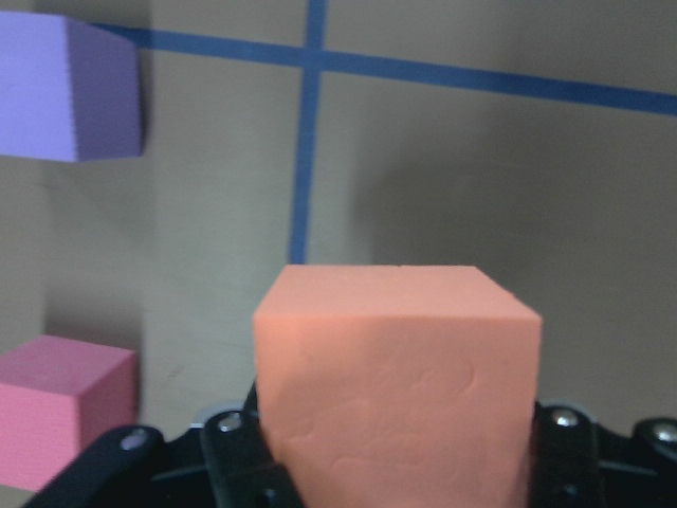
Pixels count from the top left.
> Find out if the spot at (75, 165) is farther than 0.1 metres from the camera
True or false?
True.
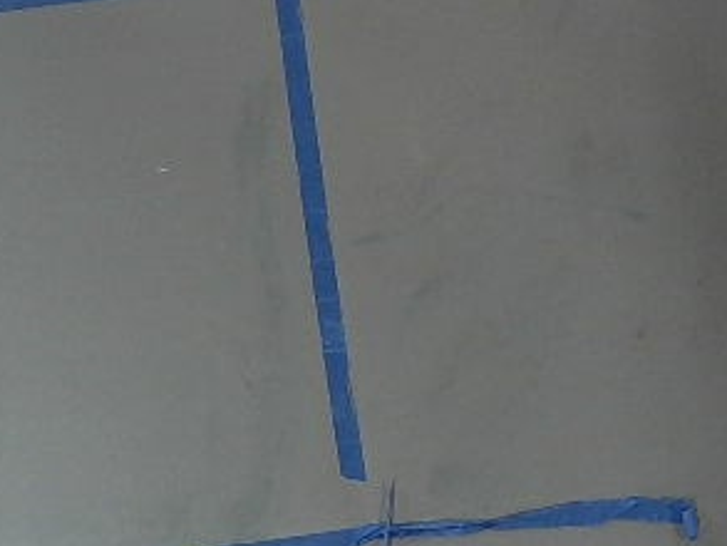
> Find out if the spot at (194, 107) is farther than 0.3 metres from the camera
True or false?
True.
